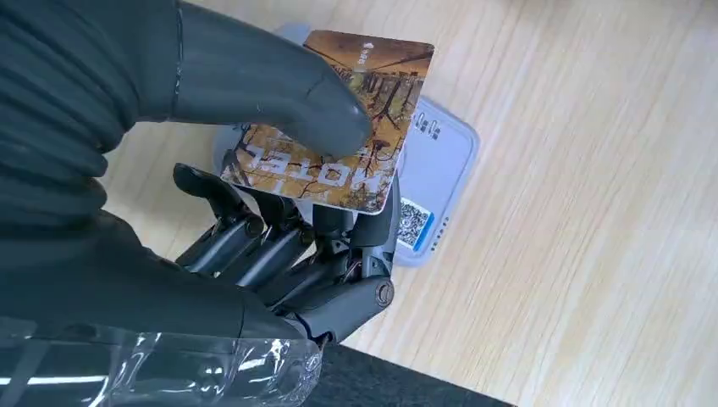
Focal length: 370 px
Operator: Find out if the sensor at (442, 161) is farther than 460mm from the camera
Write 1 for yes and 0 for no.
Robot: 0
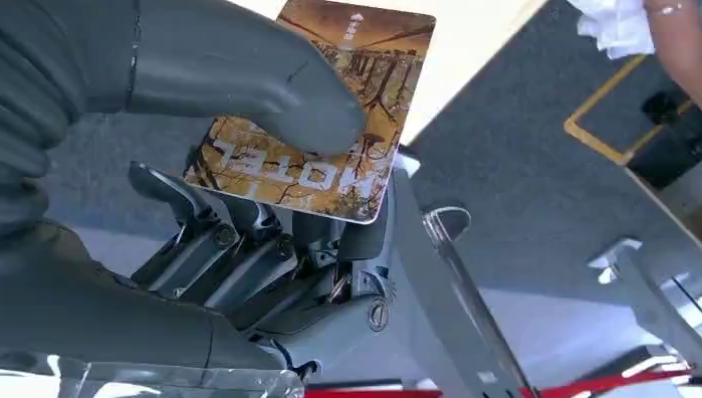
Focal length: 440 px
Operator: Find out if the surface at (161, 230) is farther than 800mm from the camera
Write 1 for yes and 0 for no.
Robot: 1
